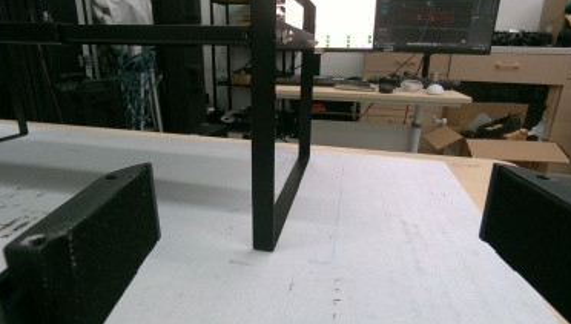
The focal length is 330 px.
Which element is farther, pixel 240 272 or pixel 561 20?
pixel 561 20

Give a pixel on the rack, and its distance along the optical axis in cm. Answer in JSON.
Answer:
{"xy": [264, 115], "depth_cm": 20.1}

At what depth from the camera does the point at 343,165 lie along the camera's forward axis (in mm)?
404

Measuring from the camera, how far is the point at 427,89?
1.308 meters

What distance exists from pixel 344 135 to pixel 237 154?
142.5 cm

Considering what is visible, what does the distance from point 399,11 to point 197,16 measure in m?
1.500

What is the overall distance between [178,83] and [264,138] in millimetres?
2377

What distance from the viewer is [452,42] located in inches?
57.77

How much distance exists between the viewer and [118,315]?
176mm

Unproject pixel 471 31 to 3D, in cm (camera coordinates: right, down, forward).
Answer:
(80.9, -56.7, 141.8)

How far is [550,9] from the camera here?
2.178m

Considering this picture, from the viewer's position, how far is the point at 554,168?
6.992 ft

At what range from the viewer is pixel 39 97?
1263mm

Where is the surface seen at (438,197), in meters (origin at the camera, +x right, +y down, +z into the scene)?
(0.147, 0.034, 0.320)

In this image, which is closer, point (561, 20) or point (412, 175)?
point (412, 175)

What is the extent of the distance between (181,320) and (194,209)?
0.125m

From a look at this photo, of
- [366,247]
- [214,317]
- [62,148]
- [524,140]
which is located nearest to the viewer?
[214,317]

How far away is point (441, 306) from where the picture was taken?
0.609 ft
